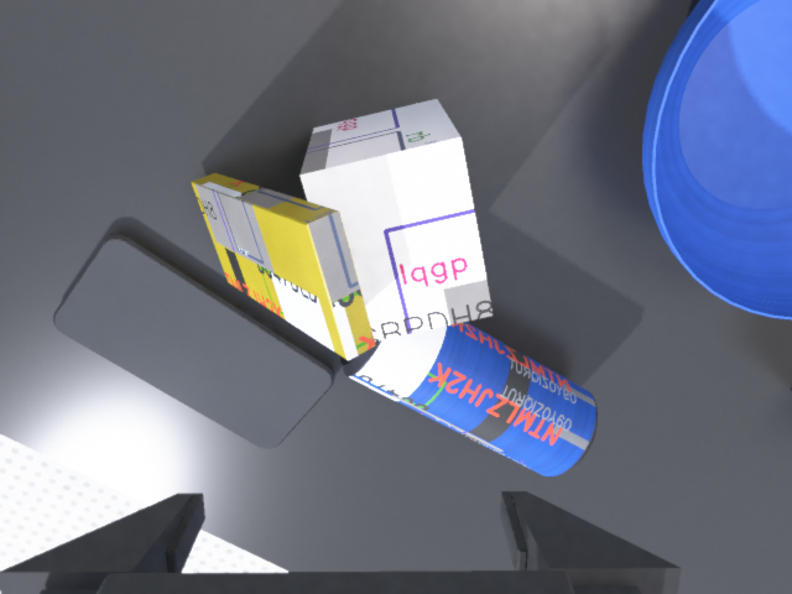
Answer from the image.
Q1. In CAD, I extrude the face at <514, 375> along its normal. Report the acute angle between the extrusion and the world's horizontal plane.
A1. 35°

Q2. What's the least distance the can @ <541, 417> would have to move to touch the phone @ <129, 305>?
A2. 20 millimeters

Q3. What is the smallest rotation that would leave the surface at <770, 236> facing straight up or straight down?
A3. 44°

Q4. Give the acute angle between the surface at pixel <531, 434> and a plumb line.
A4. 86°

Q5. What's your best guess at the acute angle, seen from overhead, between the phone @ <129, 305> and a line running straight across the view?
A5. 39°

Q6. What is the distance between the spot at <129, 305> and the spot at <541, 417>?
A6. 218 millimeters

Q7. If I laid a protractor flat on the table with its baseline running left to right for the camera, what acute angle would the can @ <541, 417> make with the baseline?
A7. 33°

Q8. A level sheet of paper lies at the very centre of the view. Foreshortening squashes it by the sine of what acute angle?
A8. 64°

